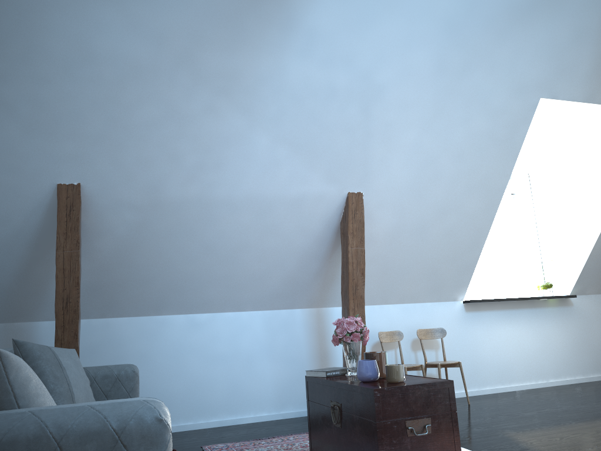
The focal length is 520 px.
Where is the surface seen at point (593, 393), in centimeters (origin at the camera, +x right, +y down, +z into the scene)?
(278, 159, 493)

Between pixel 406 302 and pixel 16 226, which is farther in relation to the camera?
pixel 406 302

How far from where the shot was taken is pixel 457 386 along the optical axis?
206 inches

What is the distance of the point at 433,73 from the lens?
4058mm

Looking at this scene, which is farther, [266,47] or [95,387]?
[266,47]

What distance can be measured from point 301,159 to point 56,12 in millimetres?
1920

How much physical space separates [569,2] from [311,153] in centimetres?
235

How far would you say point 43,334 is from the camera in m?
4.11

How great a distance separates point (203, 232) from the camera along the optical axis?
164 inches

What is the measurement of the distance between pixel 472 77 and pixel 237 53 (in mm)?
1918

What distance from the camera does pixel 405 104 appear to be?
13.5ft

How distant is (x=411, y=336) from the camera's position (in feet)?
17.0

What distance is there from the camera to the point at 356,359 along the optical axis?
3044mm

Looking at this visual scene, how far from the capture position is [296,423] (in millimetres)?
4322

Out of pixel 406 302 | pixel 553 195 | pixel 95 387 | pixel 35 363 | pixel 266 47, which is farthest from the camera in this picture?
pixel 553 195

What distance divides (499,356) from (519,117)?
251 centimetres

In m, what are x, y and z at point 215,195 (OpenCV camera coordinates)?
(-0.66, -0.23, 4.03)

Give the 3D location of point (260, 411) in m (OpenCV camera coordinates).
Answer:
(-0.35, 1.63, 4.54)

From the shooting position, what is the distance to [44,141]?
347 centimetres

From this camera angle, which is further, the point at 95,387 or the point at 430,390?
the point at 95,387

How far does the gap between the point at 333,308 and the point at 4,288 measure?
277 cm

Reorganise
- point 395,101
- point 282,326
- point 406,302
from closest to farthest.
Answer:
point 395,101 → point 282,326 → point 406,302

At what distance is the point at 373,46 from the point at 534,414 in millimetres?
3089
